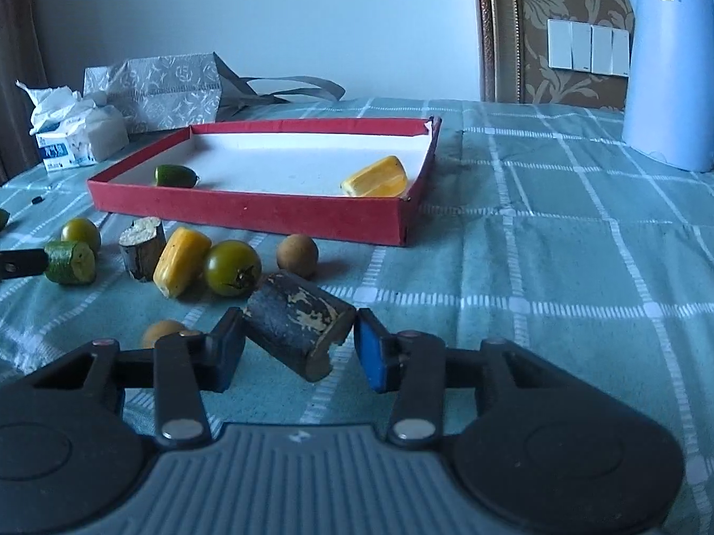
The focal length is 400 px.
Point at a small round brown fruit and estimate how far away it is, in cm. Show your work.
Pixel: (296, 252)
Endpoints: (277, 247), (317, 260)
Size in the image = √((317 − 277)² + (260 − 247)²) = 42 px
Real size ≈ 2.5 cm
Depth = focal length × real size / size in the image = 400 × 2.5 / 42 = 23.8 cm
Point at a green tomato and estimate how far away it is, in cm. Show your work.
Pixel: (234, 266)
Endpoints: (203, 268), (261, 268)
Size in the image = 261 − 203 = 58 px
Real size ≈ 3.3 cm
Depth = focal length × real size / size in the image = 400 × 3.3 / 58 = 22.8 cm
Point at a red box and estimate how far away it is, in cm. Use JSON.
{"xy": [299, 160], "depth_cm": 41.4}
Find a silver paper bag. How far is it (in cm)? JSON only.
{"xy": [172, 91], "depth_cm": 60.4}
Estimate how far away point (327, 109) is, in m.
0.616
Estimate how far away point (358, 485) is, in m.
0.045
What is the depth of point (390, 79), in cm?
76.5
